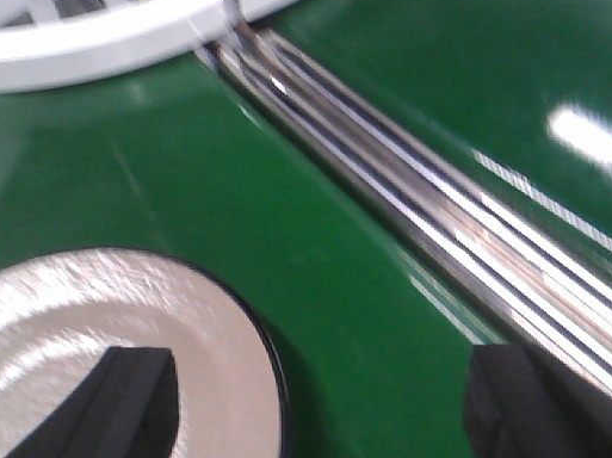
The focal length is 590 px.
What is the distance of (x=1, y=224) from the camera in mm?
396

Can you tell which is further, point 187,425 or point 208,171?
point 208,171

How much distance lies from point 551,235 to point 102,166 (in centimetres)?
30.6

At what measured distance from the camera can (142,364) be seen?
11.1cm

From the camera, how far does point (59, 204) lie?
1.323ft

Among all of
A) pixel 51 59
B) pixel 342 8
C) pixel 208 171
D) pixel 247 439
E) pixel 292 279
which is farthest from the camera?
pixel 342 8

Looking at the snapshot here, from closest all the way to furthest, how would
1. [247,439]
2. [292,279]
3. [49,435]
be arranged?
1. [49,435]
2. [247,439]
3. [292,279]

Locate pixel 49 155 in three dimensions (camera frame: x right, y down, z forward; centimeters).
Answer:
(-18.5, -5.3, 43.2)

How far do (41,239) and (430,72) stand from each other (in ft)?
1.006

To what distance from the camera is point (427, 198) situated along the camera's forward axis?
0.386 metres

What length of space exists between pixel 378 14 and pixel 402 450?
1.204ft

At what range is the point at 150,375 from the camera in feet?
0.350

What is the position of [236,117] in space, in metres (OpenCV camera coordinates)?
(-0.052, -0.084, 0.446)

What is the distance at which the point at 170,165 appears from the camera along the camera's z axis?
1.376 feet

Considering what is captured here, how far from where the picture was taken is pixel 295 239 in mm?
373

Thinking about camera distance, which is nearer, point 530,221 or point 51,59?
point 530,221

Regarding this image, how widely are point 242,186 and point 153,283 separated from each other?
11.1 centimetres

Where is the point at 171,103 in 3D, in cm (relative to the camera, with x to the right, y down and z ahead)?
(-10.4, -9.7, 45.9)

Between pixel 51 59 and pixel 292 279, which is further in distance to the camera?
pixel 51 59

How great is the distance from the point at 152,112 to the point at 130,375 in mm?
375

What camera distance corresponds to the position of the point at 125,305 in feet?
1.043

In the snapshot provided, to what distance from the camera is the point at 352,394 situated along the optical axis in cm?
30.9
